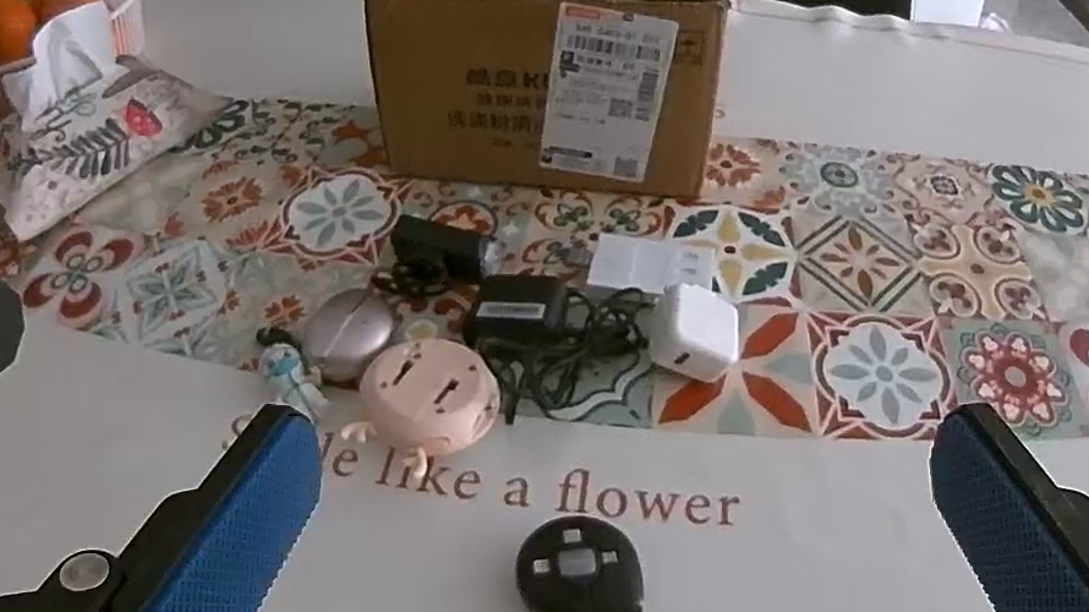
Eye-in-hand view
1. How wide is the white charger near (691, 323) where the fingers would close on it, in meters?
0.050m
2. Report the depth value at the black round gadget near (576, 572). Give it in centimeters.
29.7cm
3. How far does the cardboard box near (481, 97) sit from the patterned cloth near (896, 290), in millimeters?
309mm
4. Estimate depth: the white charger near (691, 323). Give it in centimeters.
40.5cm
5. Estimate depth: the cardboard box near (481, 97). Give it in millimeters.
502mm
